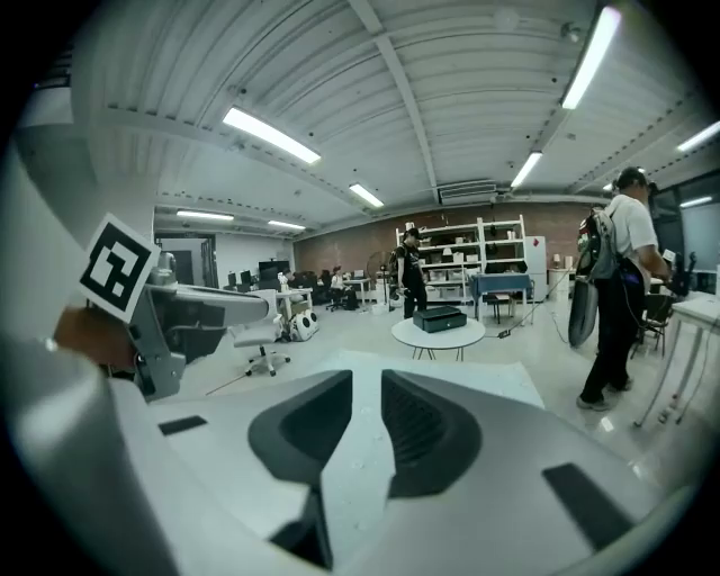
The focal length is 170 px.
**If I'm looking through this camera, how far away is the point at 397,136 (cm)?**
193.6 cm or so.

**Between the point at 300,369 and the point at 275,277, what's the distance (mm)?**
My estimate is 1849 mm.

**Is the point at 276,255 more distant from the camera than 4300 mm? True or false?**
true

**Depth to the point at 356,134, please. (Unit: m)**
It's roughly 1.859 m from the lens.

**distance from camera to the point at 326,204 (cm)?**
420.4 cm, roughly.

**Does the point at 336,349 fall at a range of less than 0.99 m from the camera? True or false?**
false

